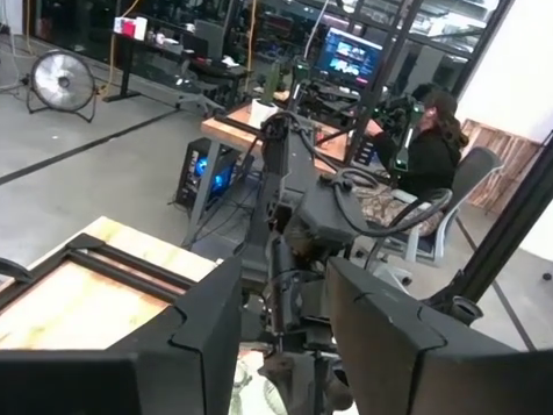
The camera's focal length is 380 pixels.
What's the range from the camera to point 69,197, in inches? 99.3
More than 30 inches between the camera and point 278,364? No.
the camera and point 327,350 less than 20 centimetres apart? No.
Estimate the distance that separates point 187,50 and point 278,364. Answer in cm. 468.4
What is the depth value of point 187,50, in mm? 4455
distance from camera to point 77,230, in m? 2.233
